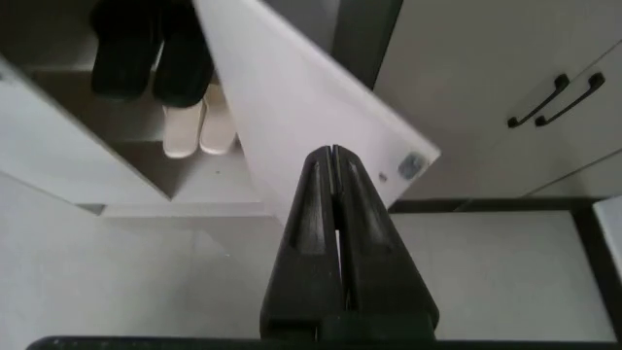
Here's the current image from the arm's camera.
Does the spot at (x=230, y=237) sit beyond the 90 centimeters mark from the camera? yes
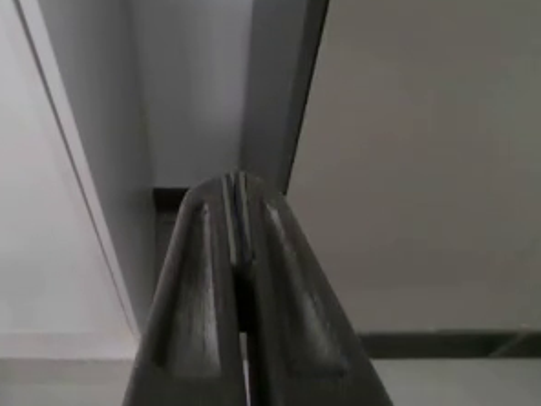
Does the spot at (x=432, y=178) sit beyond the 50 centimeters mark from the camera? yes
